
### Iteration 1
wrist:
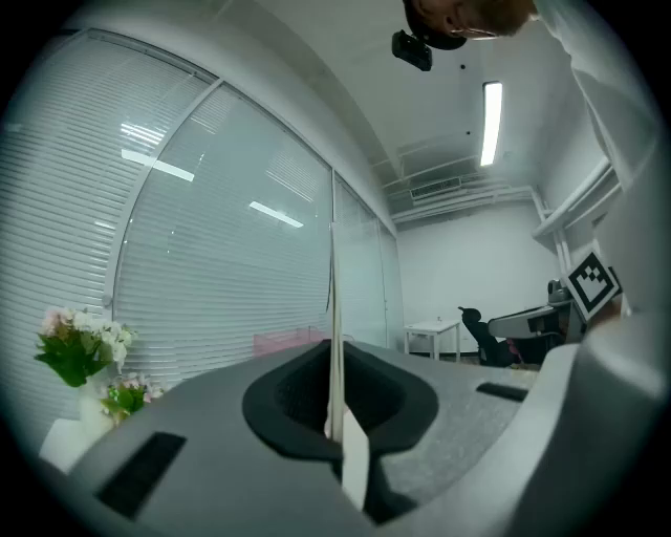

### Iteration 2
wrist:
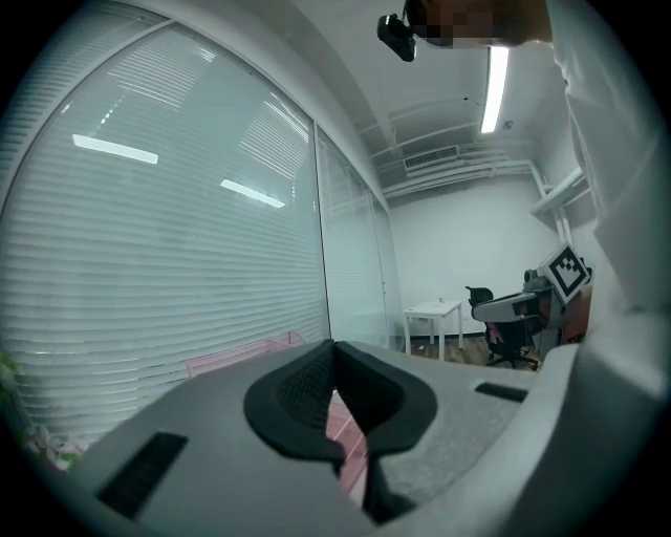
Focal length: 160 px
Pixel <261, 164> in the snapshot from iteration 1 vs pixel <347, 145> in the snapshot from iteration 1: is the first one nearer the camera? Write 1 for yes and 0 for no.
1

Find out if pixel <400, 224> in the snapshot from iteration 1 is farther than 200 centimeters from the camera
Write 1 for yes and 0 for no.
1

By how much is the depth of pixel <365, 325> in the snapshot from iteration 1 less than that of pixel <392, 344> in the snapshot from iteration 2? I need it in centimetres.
34 centimeters

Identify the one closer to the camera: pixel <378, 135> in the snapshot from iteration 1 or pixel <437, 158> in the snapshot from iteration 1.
pixel <378, 135> in the snapshot from iteration 1

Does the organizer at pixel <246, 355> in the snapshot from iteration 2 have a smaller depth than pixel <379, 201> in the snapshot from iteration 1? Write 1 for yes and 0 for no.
1

